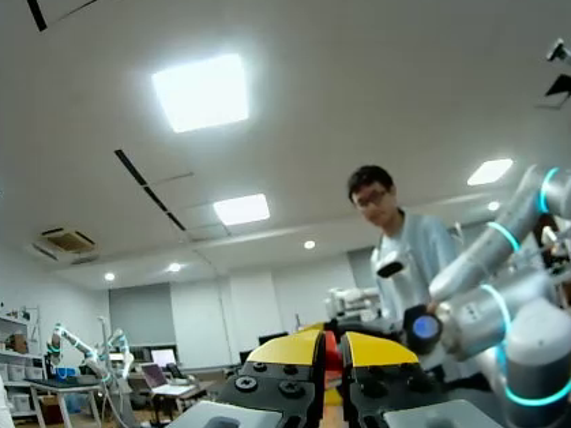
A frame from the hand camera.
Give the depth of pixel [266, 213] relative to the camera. ~3.60m
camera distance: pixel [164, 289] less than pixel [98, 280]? no
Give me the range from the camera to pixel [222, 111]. ~1.97m
